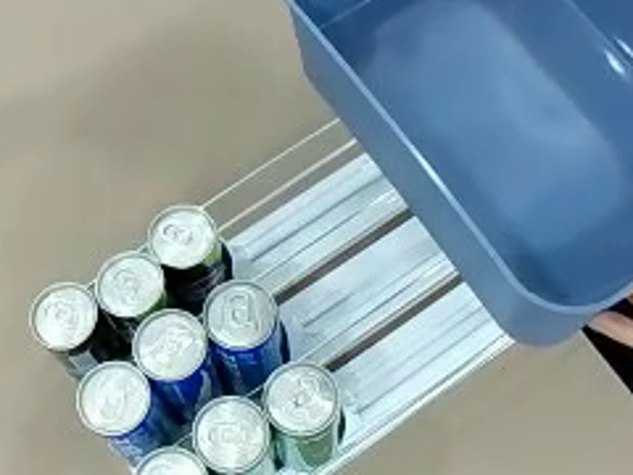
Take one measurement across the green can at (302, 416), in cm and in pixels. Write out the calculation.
Physical size ~ 4.7 cm
Endpoints: (274, 426), (341, 403)
Apparent size = sqrt((341 - 274)**2 + (426 - 403)**2) = 71 px
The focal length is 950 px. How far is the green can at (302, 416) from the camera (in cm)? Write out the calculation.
Distance = focal length * physical size / apparent size = 950 * 4.7 / 71 = 62.9 cm
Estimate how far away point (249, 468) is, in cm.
61.5
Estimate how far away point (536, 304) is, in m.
0.47
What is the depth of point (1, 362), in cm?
79.1
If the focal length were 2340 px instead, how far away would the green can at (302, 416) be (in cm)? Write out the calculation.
Distance = focal length * physical size / apparent size = 2340 * 4.7 / 71 = 154.9 cm
